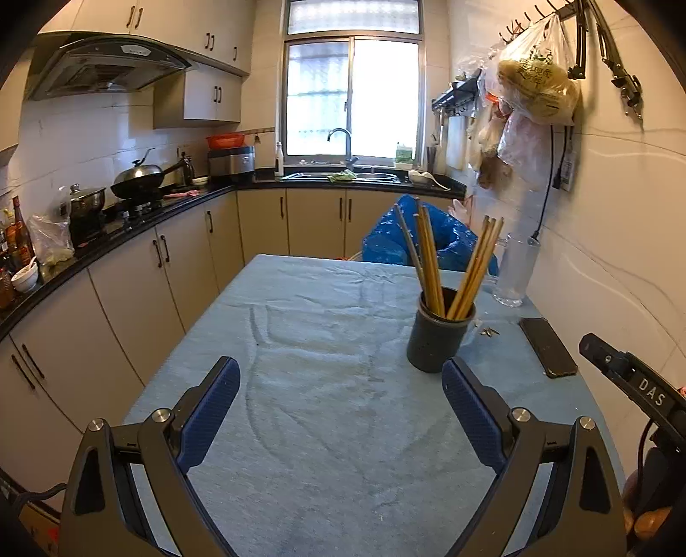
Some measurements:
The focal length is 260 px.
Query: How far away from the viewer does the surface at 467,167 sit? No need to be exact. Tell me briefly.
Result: Looks like 1.3 metres.
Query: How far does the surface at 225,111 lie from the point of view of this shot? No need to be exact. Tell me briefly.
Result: That's 1.5 metres.
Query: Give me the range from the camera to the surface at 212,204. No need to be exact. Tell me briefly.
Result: 1.3 metres.
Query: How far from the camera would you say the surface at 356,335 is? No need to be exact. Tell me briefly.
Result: Roughly 0.4 metres from the viewpoint.
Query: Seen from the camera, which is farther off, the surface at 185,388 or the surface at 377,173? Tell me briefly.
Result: The surface at 377,173, I'd say.
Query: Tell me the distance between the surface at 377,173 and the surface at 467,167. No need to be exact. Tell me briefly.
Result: ~0.7 metres
